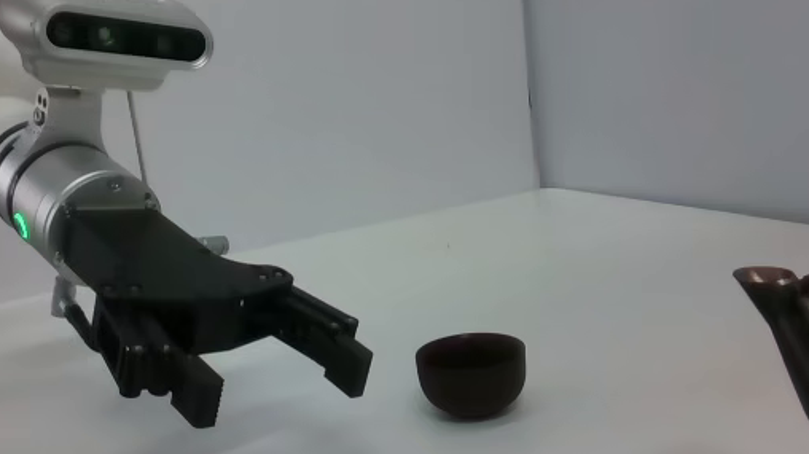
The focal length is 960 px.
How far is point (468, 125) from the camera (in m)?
0.97
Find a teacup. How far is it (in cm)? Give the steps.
Position in the image: (472, 373)
Edge pixels: (418, 377), (524, 377)
Apparent span = 524 − 418 = 106 px
True span ≈ 4.9 cm
Depth = focal length × true span ÷ apparent span = 960 × 4.9 ÷ 106 = 44.4 cm
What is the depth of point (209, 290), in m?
0.40
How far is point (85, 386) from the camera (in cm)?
56.5
